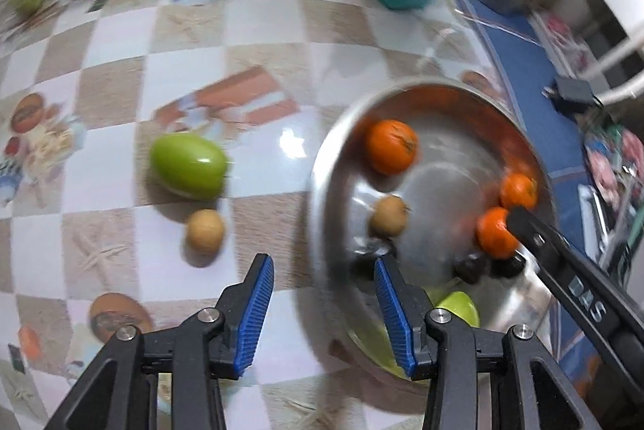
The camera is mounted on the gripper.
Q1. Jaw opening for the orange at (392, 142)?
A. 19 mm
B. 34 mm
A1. B. 34 mm

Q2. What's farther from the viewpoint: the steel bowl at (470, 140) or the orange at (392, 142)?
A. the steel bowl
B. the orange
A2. A. the steel bowl

